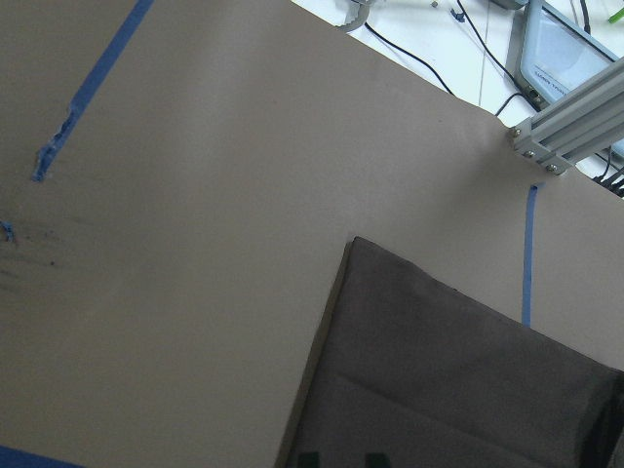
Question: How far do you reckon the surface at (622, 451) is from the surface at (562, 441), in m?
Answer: 0.074 metres.

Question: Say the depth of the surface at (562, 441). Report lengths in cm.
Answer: 37.7 centimetres.

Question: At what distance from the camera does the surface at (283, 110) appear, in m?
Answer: 0.371 metres.

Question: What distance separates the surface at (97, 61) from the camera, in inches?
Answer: 12.5 inches.

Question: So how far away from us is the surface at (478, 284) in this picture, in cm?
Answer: 39.7 centimetres.

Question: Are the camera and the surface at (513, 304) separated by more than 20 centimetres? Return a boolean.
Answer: True

